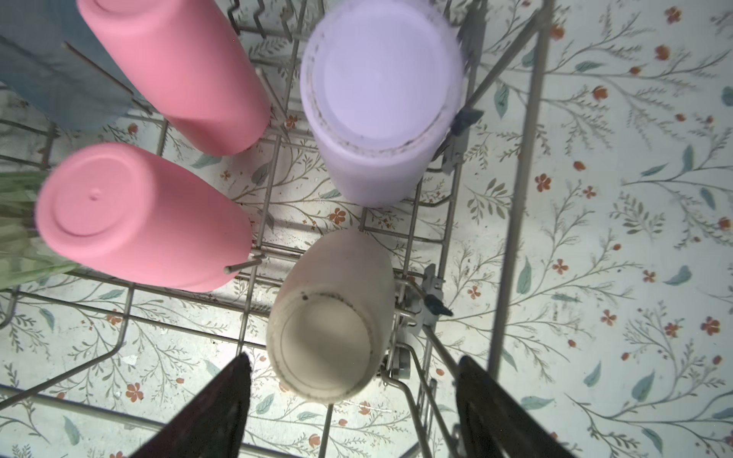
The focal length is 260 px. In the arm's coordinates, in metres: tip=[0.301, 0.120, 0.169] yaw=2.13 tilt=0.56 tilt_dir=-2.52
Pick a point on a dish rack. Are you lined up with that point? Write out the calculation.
Dish rack: at (401, 358)
Spot straight below the gripper: (351, 351)
Error right in the image ~ 0.039 m
Error up in the image ~ -0.045 m
Image right, in the arm's axes = (cos(yaw), sin(yaw)) = (cos(2.13), sin(2.13)) = (-0.531, 0.848)
Image up, in the arm's axes = (-sin(yaw), cos(yaw)) = (-0.848, -0.531)
Move = error right * image right + error up * image up = 0.039 * (-0.531, 0.848) + (-0.045) * (-0.848, -0.531) = (0.017, 0.057) m
Target = tip + move = (0.301, 0.120) + (0.017, 0.057) = (0.318, 0.177) m
Distance to move = sqrt(0.017**2 + 0.057**2) = 0.059 m
Lined up (within 0.02 m)? 0.059 >= 0.02, so no
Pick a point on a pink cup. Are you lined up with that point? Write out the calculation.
Pink cup: at (128, 213)
Spot straight below the gripper: (351, 351)
Error right in the image ~ -0.108 m
Error up in the image ~ 0.058 m
Image right, in the arm's axes = (cos(yaw), sin(yaw)) = (cos(2.13), sin(2.13)) = (-0.531, 0.848)
Image up, in the arm's axes = (-sin(yaw), cos(yaw)) = (-0.848, -0.531)
Move = error right * image right + error up * image up = -0.108 * (-0.531, 0.848) + 0.058 * (-0.848, -0.531) = (0.008, -0.122) m
Target = tip + move = (0.301, 0.120) + (0.008, -0.122) = (0.309, -0.002) m
Distance to move = sqrt(0.008**2 + (-0.122)**2) = 0.122 m
Lined up (within 0.02 m)? 0.122 >= 0.02, so no
